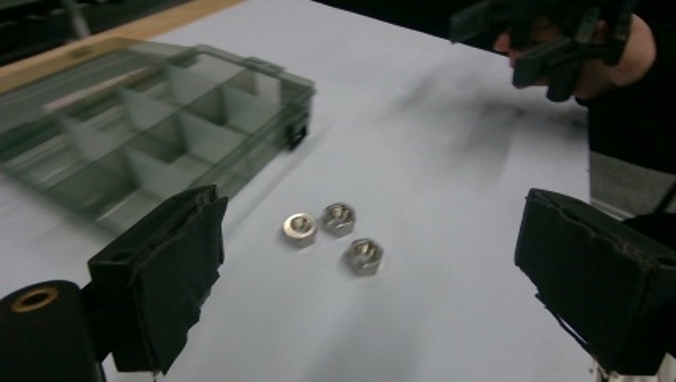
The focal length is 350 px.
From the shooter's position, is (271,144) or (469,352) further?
(271,144)

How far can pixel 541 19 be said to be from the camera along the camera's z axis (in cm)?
30.7

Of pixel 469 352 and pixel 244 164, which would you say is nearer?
pixel 469 352

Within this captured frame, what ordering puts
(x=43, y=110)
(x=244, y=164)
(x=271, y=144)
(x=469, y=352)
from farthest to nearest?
(x=43, y=110) > (x=271, y=144) > (x=244, y=164) > (x=469, y=352)

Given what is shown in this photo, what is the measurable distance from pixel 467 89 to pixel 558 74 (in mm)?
111

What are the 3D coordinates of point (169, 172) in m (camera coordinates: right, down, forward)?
(-0.106, -0.012, 0.218)

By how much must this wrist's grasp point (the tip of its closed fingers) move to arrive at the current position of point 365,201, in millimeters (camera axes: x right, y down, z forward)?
(12, 0, 155)

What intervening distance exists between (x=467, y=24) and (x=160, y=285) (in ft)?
1.083

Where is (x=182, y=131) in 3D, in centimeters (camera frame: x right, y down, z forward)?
(-12.0, -4.7, 26.7)

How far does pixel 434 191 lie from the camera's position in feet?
0.931

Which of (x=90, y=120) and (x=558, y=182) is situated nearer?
(x=90, y=120)

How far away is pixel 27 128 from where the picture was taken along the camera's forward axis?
0.232 meters

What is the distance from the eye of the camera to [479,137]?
13.50 inches

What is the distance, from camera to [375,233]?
9.78 inches

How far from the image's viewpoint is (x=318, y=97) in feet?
1.194

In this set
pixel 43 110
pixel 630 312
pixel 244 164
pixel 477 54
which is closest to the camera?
pixel 630 312

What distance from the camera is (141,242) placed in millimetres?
64

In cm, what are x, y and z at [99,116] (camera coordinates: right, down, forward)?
(-19.2, -6.0, 27.7)

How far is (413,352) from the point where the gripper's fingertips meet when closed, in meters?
0.120

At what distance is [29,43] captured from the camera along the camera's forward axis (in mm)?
1605

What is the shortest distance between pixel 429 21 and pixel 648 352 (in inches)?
23.22

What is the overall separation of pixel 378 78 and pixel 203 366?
1.114ft

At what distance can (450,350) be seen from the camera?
7.72 inches

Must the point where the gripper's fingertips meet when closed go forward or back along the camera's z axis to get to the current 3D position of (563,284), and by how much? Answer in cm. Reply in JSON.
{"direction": "back", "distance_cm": 3.7}

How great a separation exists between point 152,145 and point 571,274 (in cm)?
25.9

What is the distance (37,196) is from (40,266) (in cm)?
6.2

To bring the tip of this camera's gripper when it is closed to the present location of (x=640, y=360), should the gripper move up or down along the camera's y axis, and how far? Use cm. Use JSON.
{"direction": "down", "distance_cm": 2.4}
